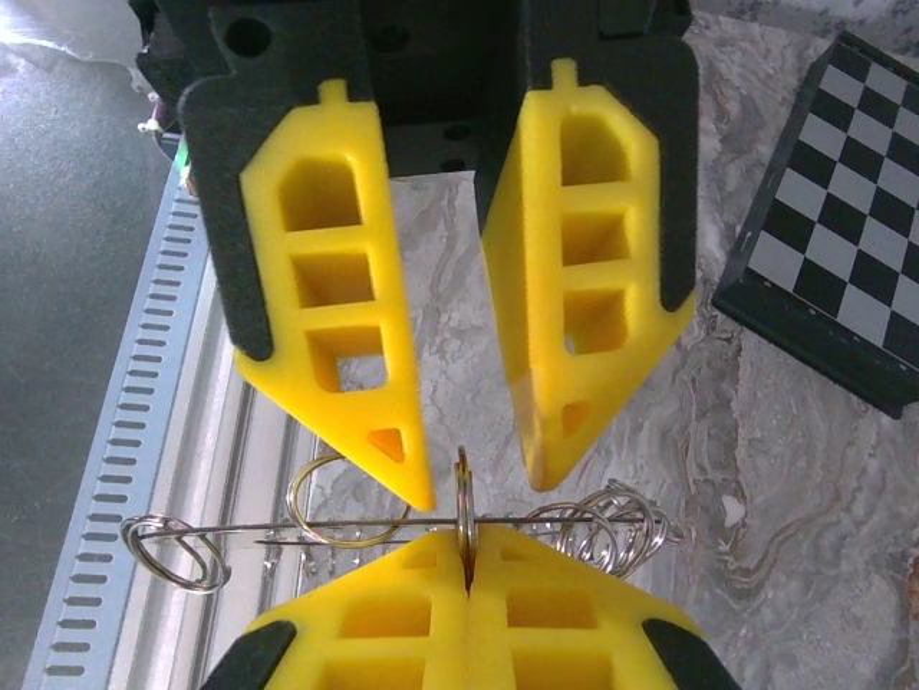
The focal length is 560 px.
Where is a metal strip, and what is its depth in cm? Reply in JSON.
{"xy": [84, 610], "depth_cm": 30.1}
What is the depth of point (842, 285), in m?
0.439
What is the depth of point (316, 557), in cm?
33.2
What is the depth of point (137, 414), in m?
0.343
